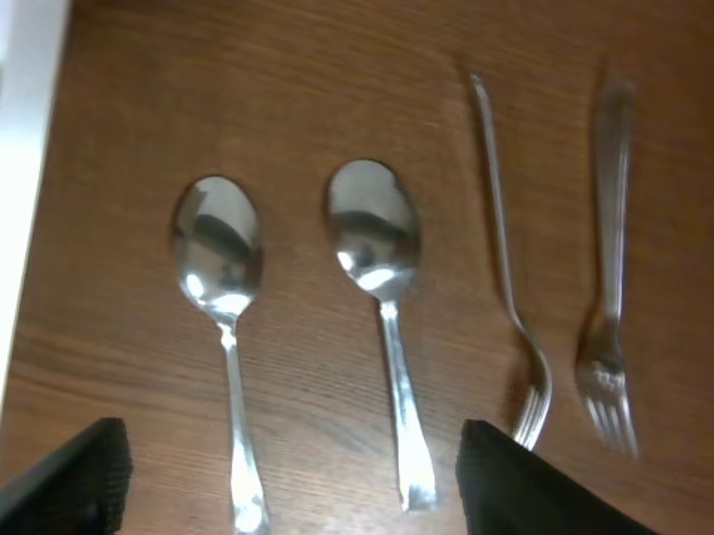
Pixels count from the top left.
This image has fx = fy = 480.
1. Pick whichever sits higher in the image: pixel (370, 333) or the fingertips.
Pixel (370, 333)
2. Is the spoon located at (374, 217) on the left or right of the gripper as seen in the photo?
Right
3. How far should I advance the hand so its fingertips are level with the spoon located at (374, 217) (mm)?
155 mm
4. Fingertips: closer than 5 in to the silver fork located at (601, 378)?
No
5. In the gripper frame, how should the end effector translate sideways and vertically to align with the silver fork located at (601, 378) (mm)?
Right by 168 mm and down by 92 mm
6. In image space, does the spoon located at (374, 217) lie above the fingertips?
Yes
